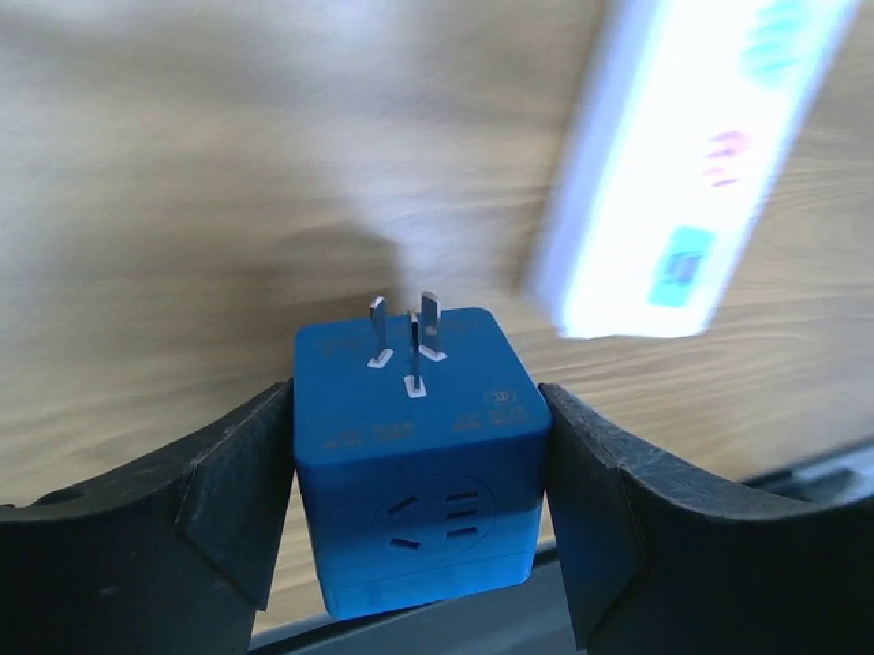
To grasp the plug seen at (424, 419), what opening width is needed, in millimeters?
56 millimeters
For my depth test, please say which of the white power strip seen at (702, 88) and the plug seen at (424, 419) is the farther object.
the white power strip
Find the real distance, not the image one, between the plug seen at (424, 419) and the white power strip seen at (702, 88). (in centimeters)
15.1 centimeters
